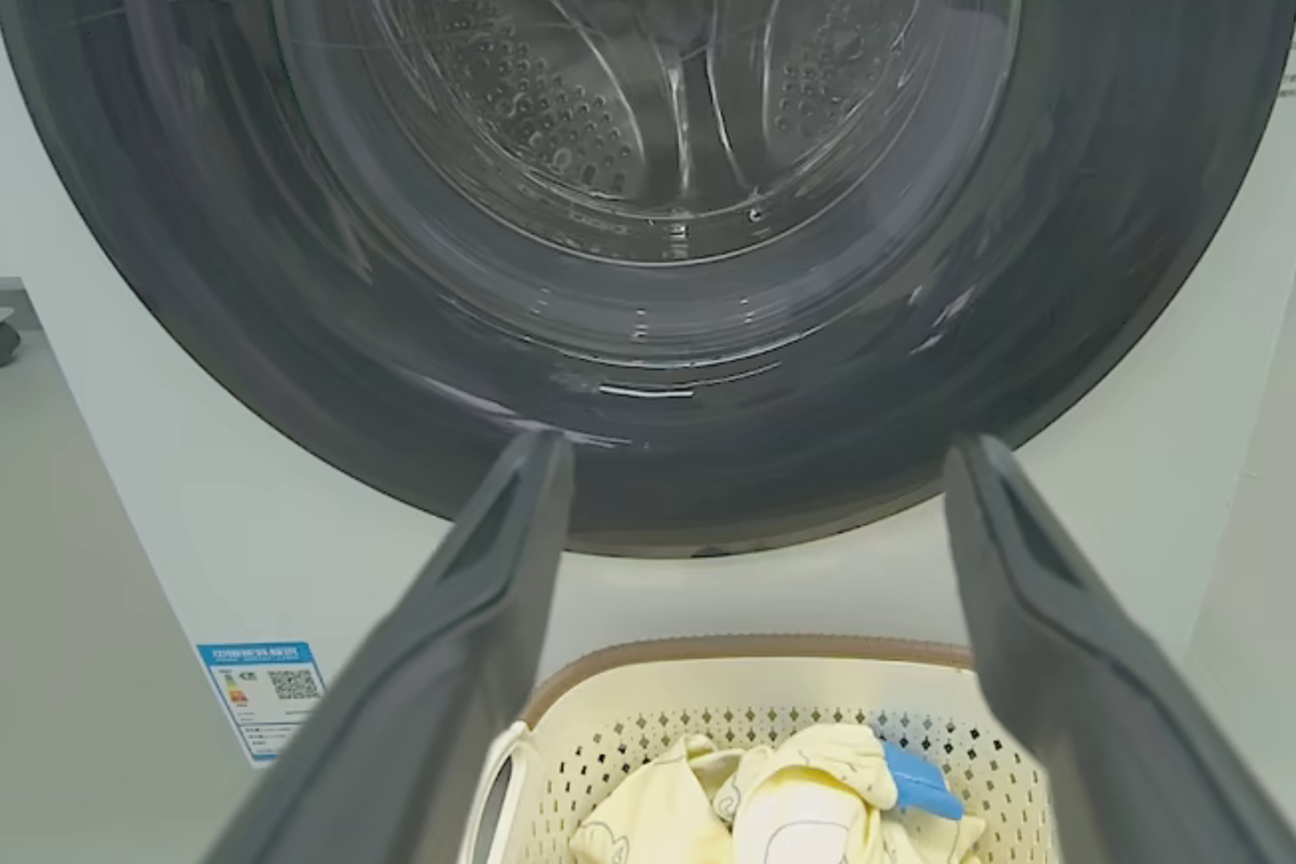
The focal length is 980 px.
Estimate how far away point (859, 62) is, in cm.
43.1
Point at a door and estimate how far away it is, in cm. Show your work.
Pixel: (138, 124)
Endpoints: (20, 90), (1273, 90)
Span in pixels = 1273 - 20 = 1253 px
Actual span ≈ 46.9 cm
Depth = focal length * actual span / span in pixels = 980 * 46.9 / 1253 = 36.7 cm
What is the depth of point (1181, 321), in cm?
45.9
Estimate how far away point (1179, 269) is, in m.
0.397
